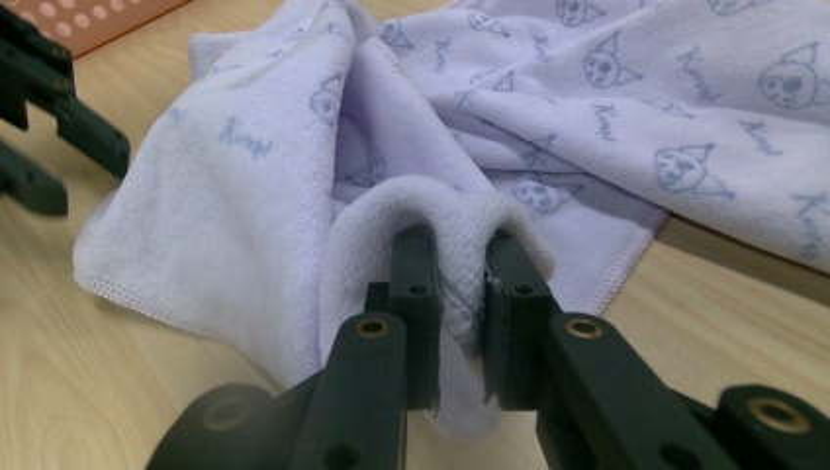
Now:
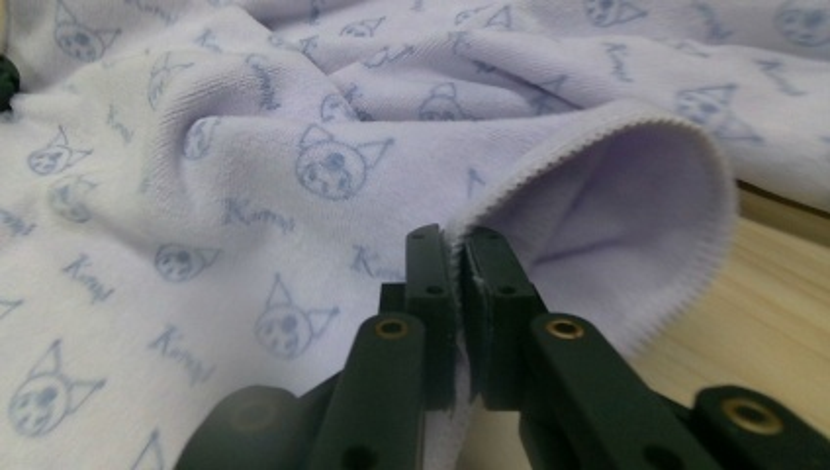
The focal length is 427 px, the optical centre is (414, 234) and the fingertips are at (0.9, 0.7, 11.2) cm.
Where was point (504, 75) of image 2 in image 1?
[502, 130]
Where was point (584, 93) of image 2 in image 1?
[571, 149]
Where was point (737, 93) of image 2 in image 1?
[715, 151]
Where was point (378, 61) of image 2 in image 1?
[399, 110]
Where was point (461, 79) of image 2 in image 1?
[465, 131]
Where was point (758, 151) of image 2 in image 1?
[732, 206]
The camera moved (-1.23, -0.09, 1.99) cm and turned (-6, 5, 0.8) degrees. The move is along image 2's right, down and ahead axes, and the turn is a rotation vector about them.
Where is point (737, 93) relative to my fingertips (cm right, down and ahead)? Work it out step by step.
Match in image 1: (715, 151)
Lens distortion: small
Without the rotation = (715, 151) rotated by (6, -5, -0.8) degrees = (668, 106)
Disparity in x = 668 - 737 = -69 px
Pixels from centre = 668 - 414 = 254 px
Depth = (focal length * move right - pixels from centre * move ahead) / disparity = (427 * (-1.23) - 254 * 1.99) / (-69) = (-525.21 - 505.46) / (-69) = -1030.67 / (-69) = 14.9 cm
Right of the camera ~ 11.4 cm
Down from the camera ~ -5.0 cm
From the fingertips = (right, down, depth) - fingertips = (11.4, -5.0, 14.9) - (0.9, 0.7, 11.2) = (10.5, -5.7, 3.7) cm
Is that point where the fingertips would close? no
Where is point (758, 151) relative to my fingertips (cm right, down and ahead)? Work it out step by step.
Match in image 1: (732, 206)
Lens distortion: small
Without the rotation = (732, 206) rotated by (6, -5, -0.8) degrees = (680, 160)
Disparity in x = 680 - 758 = -78 px
Pixels from centre = 680 - 414 = 266 px
Depth = (focal length * move right - pixels from centre * move ahead) / disparity = (427 * (-1.23) - 266 * 1.99) / (-78) = (-525.21 - 529.34) / (-78) = -1054.55 / (-78) = 13.5 cm
Right of the camera = (x - centre x) * depth / focal length = (758 - 414) * 13.5 / 427 = 10.9 cm
Down from the camera = (y - centre y) * depth / focal length = (151 - 234) * 13.5 / 427 = -2.6 cm
From the fingertips = (right, down, depth) - fingertips = (10.9, -2.6, 13.5) - (0.9, 0.7, 11.2) = (10.0, -3.3, 2.3) cm
Is that point where the fingertips would close? no
